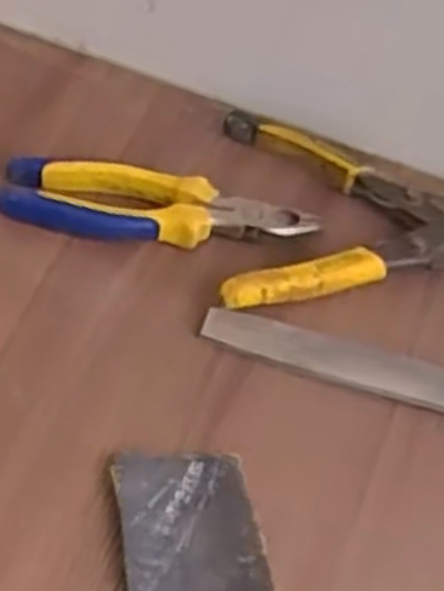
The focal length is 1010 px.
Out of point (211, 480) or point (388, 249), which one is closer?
point (211, 480)

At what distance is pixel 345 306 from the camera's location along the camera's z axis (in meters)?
0.625

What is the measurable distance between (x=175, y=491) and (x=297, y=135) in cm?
27.7

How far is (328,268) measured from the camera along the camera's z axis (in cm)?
61.0

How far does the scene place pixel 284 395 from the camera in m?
0.577

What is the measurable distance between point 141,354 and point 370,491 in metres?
0.144

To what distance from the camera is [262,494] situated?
54.1 centimetres

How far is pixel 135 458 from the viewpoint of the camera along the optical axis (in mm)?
534

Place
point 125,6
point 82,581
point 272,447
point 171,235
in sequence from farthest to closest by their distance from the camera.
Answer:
point 125,6 > point 171,235 > point 272,447 > point 82,581

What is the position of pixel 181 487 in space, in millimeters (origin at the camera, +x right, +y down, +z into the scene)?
(-21, 98, 529)

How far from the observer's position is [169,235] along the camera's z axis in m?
0.623

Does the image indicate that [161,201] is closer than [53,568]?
No

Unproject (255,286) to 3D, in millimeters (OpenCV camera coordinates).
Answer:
(19, -5, 597)

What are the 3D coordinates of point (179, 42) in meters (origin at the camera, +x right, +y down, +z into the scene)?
(-0.031, -0.185, 0.727)

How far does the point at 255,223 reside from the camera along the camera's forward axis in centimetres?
63.4

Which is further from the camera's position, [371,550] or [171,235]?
[171,235]

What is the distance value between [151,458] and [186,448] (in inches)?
0.93

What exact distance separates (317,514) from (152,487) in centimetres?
8.7

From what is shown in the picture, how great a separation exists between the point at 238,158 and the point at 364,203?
92 mm

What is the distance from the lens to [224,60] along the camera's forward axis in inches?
28.98

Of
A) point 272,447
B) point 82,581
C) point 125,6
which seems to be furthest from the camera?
point 125,6

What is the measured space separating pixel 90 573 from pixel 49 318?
14.7 centimetres

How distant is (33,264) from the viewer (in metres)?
0.598
